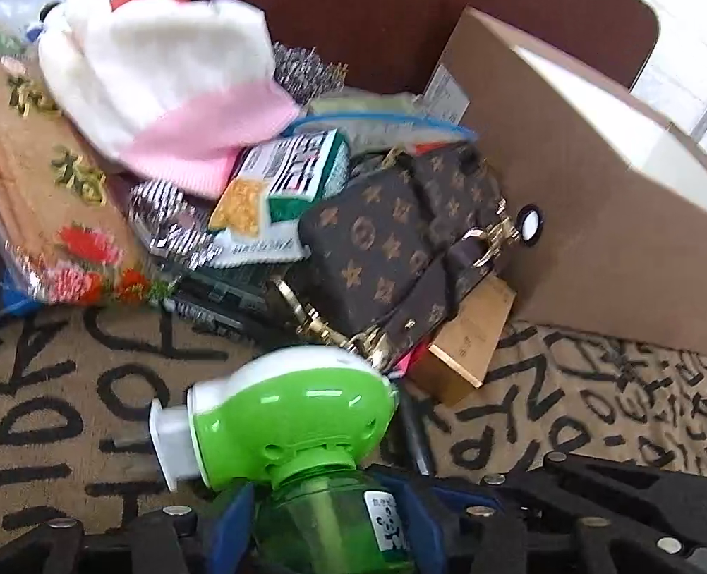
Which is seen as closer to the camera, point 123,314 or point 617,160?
point 123,314

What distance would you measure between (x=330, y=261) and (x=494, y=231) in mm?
118

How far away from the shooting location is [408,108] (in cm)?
28.7

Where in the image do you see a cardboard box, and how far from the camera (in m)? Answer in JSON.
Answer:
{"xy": [619, 203], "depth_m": 0.249}

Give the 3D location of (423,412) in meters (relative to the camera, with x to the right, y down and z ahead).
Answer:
(0.033, 0.058, 0.239)

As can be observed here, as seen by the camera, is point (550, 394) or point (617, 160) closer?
point (617, 160)

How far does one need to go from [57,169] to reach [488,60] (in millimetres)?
314

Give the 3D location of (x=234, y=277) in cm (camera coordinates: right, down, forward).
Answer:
(-5.2, -0.5, 22.6)

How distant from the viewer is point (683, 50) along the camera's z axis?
1.786 feet

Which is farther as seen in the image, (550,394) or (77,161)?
(550,394)

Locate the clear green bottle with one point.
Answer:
(339, 530)

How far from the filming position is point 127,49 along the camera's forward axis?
0.199 metres

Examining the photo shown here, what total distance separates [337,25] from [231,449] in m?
0.414

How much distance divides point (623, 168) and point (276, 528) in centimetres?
23.2

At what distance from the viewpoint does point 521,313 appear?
1.013 ft

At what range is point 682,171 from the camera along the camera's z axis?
0.506 m

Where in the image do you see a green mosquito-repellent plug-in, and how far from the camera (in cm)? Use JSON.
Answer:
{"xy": [282, 421], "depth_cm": 14.1}

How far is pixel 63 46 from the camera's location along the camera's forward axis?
0.204 m

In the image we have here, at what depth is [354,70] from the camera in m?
0.473

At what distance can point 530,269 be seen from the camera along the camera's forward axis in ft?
0.995
